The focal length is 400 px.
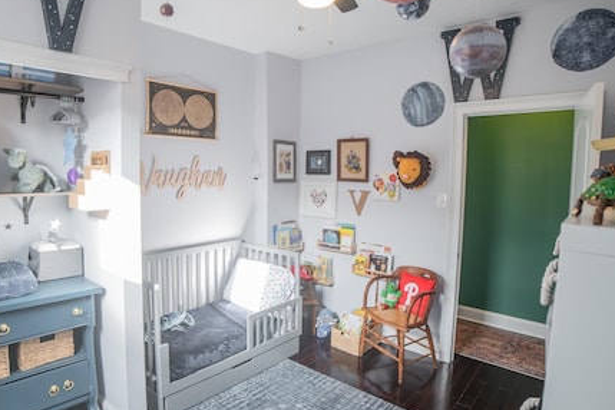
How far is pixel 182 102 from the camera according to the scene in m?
3.08

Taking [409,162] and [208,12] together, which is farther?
[409,162]

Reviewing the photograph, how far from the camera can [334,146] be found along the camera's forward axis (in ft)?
12.3

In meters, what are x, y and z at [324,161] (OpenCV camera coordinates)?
(0.15, -0.42, 3.80)

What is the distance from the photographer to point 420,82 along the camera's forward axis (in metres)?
3.24

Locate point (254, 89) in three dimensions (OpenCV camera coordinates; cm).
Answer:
(-51, -109, 368)

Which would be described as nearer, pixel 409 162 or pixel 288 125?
pixel 409 162

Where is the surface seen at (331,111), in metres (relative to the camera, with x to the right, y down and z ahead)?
(0.21, -0.88, 3.75)

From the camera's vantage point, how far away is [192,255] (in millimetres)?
3235

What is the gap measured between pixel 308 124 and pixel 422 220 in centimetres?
143

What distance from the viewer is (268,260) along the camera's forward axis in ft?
11.5

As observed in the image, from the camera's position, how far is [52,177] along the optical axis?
214 centimetres

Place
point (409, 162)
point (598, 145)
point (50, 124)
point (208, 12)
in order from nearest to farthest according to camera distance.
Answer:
point (598, 145) < point (50, 124) < point (208, 12) < point (409, 162)

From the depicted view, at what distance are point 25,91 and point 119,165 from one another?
2.36 feet

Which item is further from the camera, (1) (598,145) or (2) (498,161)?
(2) (498,161)

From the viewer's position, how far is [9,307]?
180 centimetres

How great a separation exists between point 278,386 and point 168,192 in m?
1.67

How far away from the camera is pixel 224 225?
3.54m

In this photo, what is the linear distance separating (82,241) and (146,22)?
1.67 m

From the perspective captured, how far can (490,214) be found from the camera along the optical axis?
4.11 meters

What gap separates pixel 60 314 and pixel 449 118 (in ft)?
9.64

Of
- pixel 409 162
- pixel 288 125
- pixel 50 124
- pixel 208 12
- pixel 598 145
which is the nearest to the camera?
pixel 598 145

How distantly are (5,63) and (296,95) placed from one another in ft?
8.36
